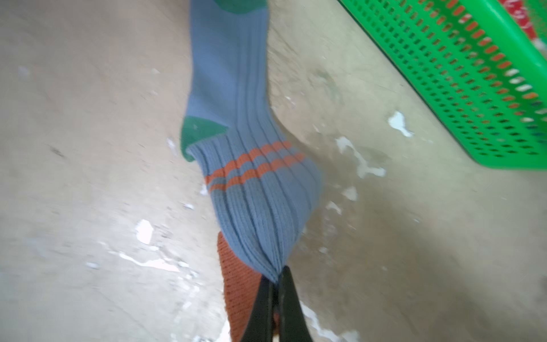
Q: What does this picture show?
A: A dark gripper is pinching a blue-grey sock with orange stripes above a worn, pale surface, with a green perforated basket nearby.
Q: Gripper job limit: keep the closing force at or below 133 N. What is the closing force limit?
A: The closing force limit is 133 N.
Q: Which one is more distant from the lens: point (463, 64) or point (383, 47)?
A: point (383, 47)
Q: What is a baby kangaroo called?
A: A joey
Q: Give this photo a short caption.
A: Gripper holding a striped sock
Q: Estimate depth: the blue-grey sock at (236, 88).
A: about 18 centimeters
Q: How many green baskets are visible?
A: Just one
